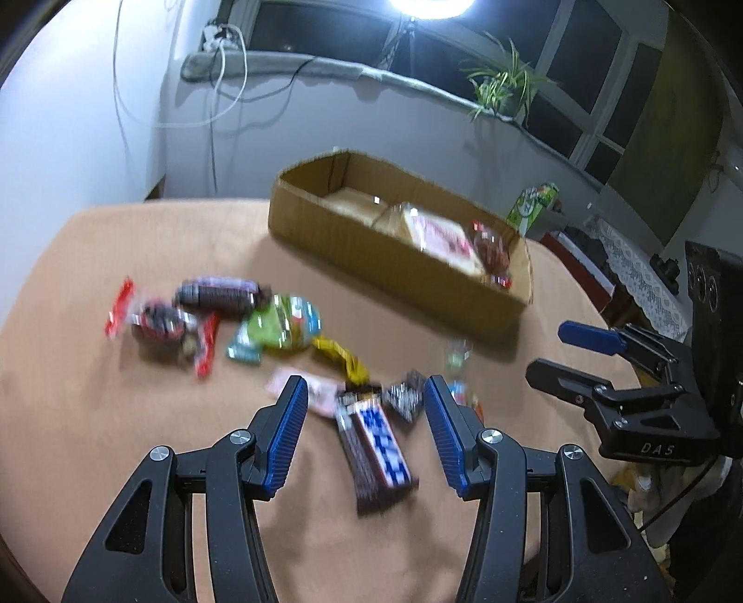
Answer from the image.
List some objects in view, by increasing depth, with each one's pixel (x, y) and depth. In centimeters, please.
red clear candy wrapper: [166, 331]; 15.0 cm
black silver wrapped candy: [405, 397]; 18.0 cm
yellow wrapped candy: [356, 374]; 18.6 cm
green snack package: [287, 322]; 19.1 cm
cardboard box: [326, 207]; 21.9 cm
red clear candy wrapper: [491, 248]; 28.3 cm
green potted plant: [505, 93]; 51.2 cm
green snack package: [532, 201]; 80.1 cm

